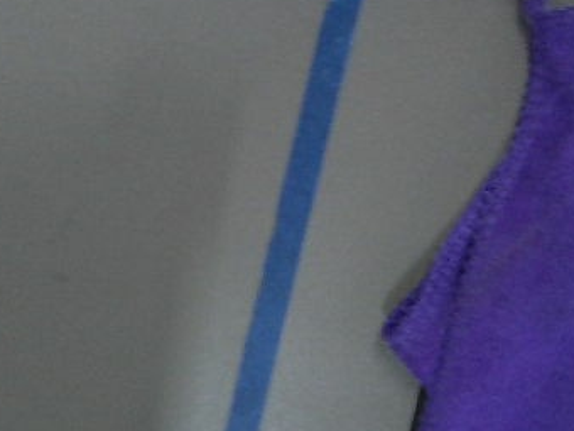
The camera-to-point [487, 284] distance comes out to 8.4 inches.
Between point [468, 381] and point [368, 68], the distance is 3.6 inches.
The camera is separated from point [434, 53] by 8.6 inches.
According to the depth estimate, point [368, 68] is 8.7 inches from the camera.
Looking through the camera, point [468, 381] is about 8.6 inches away.
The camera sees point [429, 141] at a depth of 8.8 inches.
